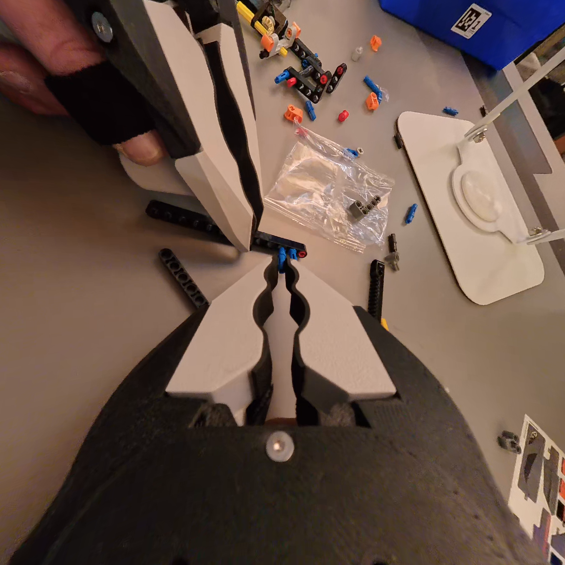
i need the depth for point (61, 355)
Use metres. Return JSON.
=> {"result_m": 0.114}
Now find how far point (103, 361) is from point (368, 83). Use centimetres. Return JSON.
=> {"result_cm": 34.3}
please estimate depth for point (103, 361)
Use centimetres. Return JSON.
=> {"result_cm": 11.9}
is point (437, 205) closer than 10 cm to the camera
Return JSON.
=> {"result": false}
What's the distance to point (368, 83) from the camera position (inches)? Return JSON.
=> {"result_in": 10.1}
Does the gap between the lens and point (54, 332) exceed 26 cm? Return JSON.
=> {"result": false}
